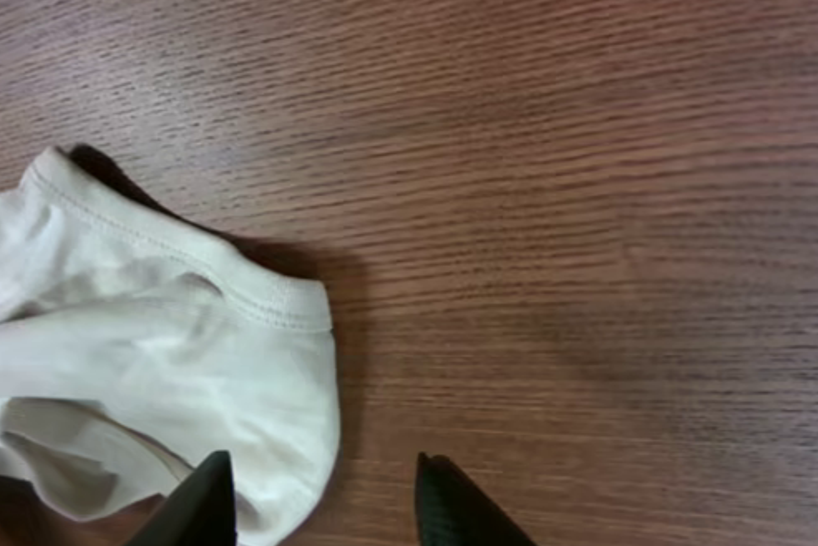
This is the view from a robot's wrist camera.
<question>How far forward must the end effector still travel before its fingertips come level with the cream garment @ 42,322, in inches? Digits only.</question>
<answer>4.0</answer>
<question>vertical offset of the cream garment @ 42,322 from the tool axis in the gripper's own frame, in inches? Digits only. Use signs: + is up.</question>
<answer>-1.0</answer>
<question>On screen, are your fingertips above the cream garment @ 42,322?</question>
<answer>no</answer>
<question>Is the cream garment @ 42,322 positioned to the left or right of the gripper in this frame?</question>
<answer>left</answer>
